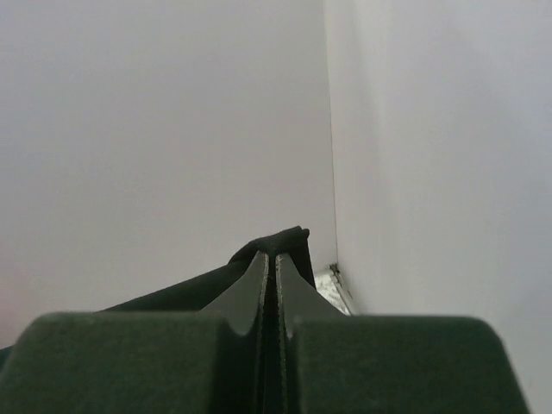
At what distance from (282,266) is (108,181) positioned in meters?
0.69

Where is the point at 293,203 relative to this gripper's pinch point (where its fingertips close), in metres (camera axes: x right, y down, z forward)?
(0.044, -0.036, 0.690)

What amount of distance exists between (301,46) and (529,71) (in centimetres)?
47.6

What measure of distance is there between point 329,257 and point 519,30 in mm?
735

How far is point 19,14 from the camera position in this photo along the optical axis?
0.55 meters

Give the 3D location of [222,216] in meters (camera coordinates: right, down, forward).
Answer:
(-0.129, 0.012, 0.808)

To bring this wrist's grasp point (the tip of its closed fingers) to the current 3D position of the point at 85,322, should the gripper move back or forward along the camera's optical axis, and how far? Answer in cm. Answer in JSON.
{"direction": "back", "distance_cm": 11.6}

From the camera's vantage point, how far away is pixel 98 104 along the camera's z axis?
0.63m

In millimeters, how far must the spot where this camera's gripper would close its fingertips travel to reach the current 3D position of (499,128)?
280

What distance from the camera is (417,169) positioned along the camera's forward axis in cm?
45.7

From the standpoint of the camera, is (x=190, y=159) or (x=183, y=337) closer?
(x=183, y=337)

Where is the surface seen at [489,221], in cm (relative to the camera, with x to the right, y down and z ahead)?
(22.2, 1.1, 34.9)

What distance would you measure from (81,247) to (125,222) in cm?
11.6

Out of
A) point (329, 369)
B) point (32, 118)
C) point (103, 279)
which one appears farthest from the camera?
point (103, 279)

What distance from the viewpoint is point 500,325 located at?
1.204 feet

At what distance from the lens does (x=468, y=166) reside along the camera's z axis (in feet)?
1.18

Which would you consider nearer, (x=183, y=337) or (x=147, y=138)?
(x=183, y=337)

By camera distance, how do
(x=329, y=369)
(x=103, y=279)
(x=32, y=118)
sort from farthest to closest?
1. (x=103, y=279)
2. (x=32, y=118)
3. (x=329, y=369)

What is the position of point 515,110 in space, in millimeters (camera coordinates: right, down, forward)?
(207, -87, 290)

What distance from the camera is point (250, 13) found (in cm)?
62.0

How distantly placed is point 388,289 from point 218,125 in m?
0.47

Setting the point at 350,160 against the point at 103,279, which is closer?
the point at 350,160

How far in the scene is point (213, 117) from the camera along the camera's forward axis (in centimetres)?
69.4

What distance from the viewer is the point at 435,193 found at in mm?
430

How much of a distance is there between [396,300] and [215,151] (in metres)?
0.47

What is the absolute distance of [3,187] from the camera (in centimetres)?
66.1

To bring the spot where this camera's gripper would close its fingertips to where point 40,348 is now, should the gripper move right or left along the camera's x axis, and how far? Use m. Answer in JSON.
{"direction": "left", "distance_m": 0.021}
